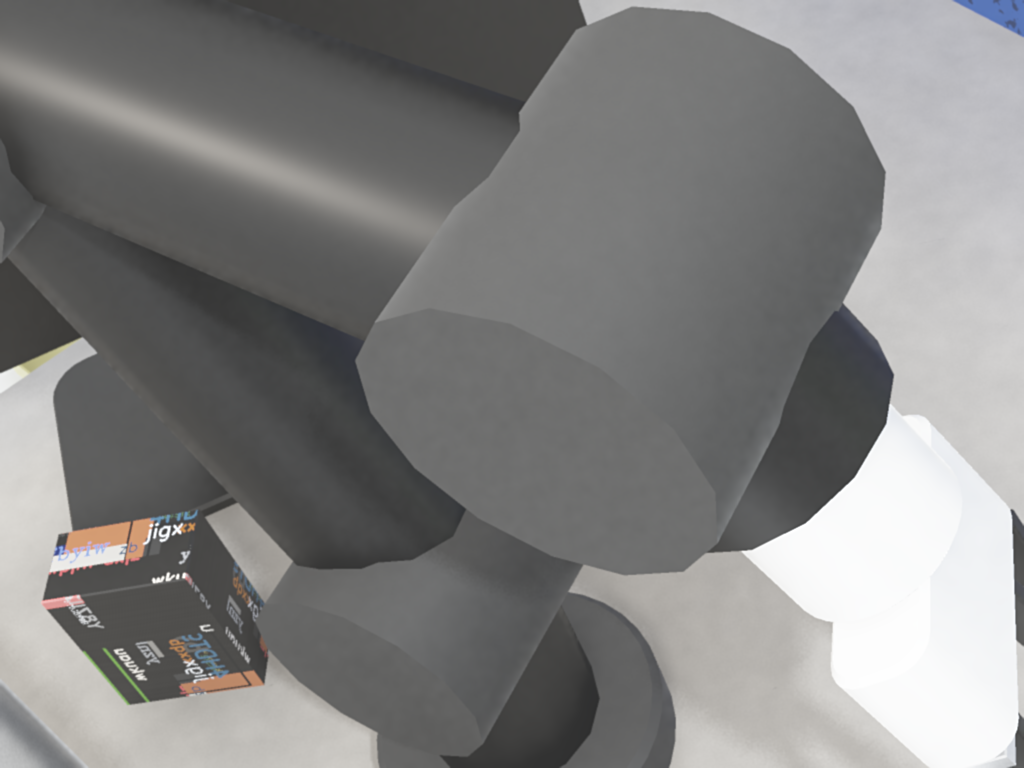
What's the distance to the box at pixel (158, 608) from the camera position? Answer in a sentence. Along the camera's viewing axis, the box at pixel (158, 608) is 91.4cm out.
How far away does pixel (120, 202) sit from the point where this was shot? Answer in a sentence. Relative to the camera, pixel (120, 202) sits at a depth of 55.8cm.
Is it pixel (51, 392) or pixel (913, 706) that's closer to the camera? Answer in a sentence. Pixel (51, 392) and pixel (913, 706) differ in depth, and the closer of them is pixel (913, 706).
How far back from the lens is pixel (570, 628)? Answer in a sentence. Pixel (570, 628) appears at a camera distance of 83.4cm.
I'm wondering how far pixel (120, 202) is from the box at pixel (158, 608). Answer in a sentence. The distance of the box at pixel (158, 608) from pixel (120, 202) is about 39.7cm.
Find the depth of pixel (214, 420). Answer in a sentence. The z-distance from the camera to pixel (214, 420) is 67.9cm.
